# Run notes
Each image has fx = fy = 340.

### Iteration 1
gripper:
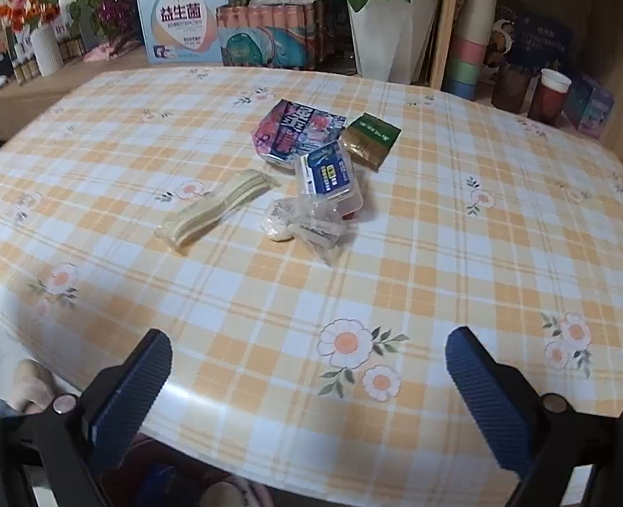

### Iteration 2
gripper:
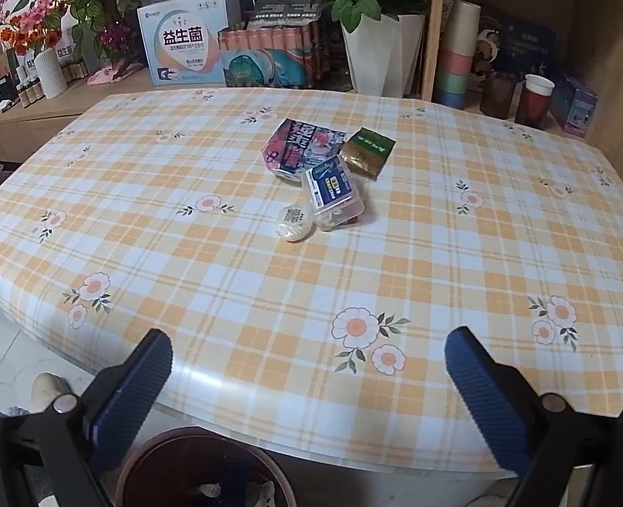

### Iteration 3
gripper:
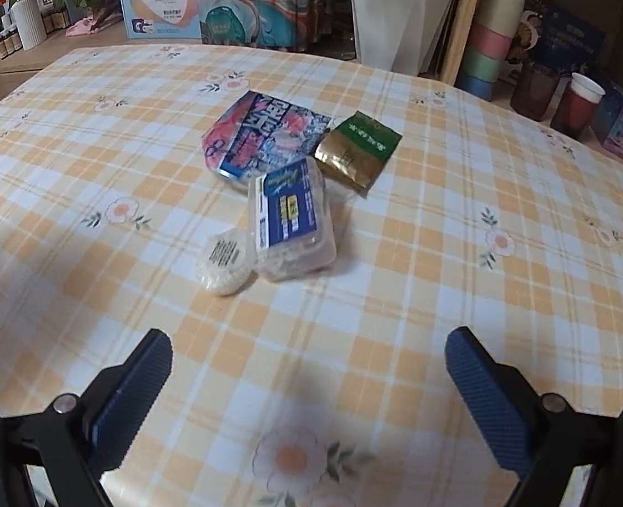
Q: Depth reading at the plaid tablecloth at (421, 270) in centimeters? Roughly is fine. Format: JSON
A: {"value_cm": 24}
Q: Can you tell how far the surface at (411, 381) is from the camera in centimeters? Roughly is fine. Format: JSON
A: {"value_cm": 19}
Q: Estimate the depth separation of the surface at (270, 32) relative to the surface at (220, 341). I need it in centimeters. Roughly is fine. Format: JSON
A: {"value_cm": 26}
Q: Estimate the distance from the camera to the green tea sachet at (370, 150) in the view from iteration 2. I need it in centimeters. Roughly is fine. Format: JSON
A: {"value_cm": 44}
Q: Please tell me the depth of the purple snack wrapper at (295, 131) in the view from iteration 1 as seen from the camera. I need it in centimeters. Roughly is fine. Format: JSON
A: {"value_cm": 38}
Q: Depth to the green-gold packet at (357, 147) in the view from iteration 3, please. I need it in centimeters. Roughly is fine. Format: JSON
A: {"value_cm": 30}
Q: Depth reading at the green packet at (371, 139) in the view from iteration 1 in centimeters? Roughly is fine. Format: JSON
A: {"value_cm": 39}
